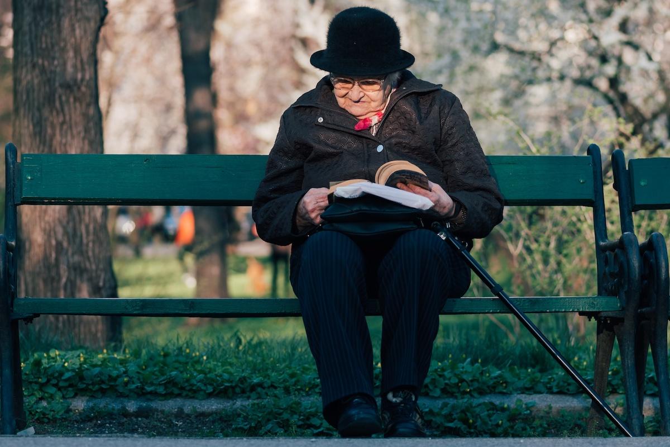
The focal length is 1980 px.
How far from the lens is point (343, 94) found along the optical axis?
741 cm

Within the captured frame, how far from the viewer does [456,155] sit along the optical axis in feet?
24.1

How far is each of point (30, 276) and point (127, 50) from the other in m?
19.3

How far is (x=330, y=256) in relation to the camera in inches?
246

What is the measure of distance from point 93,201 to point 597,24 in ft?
48.3

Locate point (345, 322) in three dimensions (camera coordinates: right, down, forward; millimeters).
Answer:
(34, 304, 6113)

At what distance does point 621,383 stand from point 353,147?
6.45 ft

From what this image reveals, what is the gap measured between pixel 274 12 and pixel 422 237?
143 ft

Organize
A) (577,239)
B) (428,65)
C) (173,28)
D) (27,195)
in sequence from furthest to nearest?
(428,65) > (173,28) > (577,239) > (27,195)

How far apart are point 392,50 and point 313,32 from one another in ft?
109

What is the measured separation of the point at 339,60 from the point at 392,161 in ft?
1.40

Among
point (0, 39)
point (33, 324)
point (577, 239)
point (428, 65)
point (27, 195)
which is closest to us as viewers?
point (27, 195)

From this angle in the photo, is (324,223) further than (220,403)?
No

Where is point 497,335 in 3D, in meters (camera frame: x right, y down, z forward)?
(0.89, 0.61, 10.85)

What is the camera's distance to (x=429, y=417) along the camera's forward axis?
8.03 meters

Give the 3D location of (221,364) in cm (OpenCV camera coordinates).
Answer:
(-52, 65, 920)

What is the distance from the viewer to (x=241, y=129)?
5959cm

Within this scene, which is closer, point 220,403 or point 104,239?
point 220,403

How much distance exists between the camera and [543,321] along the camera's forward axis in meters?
12.1

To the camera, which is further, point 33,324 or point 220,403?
point 33,324

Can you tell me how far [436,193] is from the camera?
22.6 feet

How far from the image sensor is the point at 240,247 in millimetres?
60000

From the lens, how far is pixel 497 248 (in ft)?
50.1
